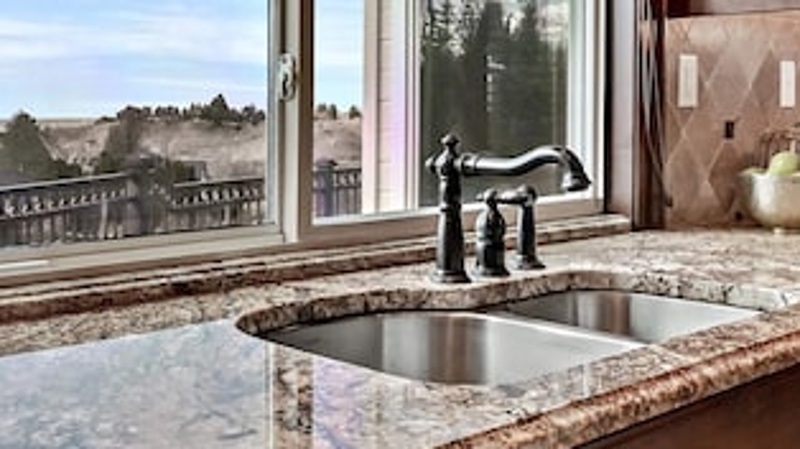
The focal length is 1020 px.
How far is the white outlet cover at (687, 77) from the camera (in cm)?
248.8
